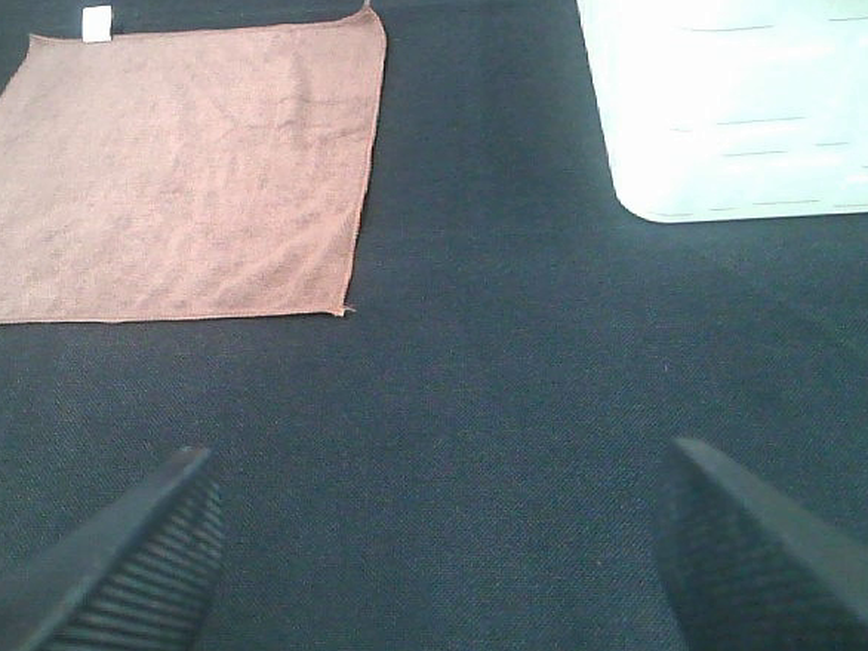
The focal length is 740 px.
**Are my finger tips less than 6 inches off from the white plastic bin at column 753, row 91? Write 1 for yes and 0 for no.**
0

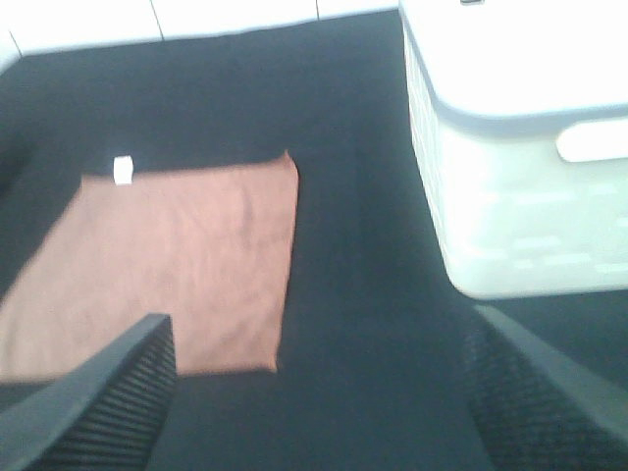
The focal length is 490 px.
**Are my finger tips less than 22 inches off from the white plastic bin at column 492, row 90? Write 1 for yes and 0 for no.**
1

